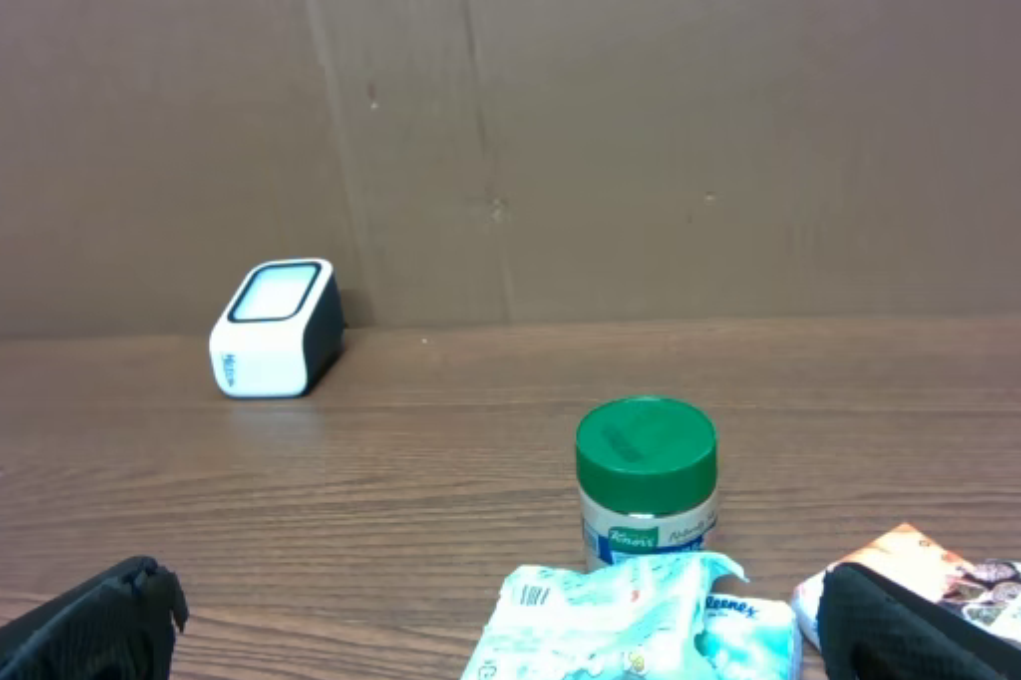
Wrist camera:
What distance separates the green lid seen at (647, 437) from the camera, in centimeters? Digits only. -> 29.8
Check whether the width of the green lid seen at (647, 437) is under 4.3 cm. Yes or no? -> no
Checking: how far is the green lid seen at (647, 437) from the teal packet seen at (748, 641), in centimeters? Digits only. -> 9.3
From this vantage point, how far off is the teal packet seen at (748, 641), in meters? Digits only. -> 0.258
